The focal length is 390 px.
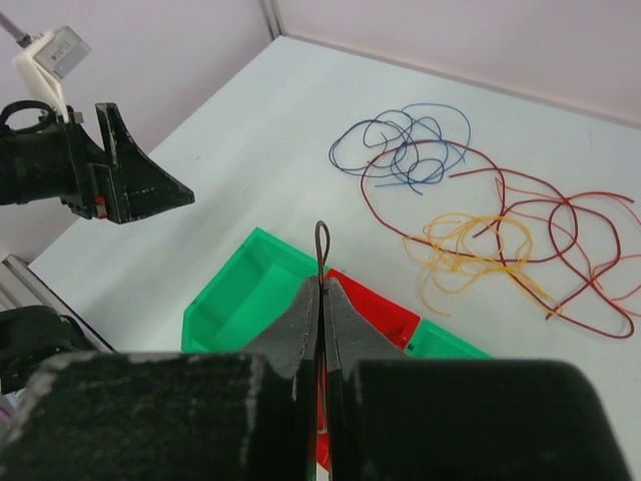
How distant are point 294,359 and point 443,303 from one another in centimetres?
45.6

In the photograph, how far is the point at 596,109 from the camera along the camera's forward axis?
0.623m

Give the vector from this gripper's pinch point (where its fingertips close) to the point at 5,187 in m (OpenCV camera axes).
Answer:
(-0.243, -0.059, 0.147)

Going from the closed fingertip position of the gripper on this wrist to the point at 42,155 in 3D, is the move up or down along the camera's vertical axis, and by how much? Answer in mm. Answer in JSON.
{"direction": "up", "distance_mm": 87}

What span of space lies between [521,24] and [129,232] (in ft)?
2.340

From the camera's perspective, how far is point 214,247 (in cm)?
60.9

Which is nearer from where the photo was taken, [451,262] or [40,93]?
[40,93]

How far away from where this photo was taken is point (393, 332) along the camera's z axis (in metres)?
0.448

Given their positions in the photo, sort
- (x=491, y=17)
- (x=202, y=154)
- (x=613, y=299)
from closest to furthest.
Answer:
(x=613, y=299), (x=491, y=17), (x=202, y=154)

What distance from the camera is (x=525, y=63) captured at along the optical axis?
2.110ft

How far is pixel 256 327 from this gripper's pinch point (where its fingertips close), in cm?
39.8

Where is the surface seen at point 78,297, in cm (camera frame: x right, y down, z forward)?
(-38.5, 8.4, 60.5)

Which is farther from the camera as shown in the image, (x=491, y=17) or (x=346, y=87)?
(x=346, y=87)

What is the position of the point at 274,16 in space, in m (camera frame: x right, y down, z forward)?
(-0.115, -0.518, 0.889)

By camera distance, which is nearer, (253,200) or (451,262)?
(451,262)

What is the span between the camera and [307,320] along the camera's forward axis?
3.96 inches

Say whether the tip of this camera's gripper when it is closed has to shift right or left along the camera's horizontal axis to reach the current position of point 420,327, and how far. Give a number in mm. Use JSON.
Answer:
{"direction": "right", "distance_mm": 100}

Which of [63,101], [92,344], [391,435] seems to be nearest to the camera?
[391,435]

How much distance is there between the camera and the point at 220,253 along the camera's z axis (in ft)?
1.973

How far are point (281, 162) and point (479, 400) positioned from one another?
0.671 metres

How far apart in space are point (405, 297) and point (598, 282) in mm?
236

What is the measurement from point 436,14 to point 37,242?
32.16 inches

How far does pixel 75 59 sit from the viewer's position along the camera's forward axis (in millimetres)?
320

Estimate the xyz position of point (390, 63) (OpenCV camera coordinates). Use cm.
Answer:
(13.0, -35.8, 77.8)

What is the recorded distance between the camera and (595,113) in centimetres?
62.2

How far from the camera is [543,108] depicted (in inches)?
25.36

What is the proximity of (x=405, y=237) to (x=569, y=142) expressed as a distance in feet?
0.998
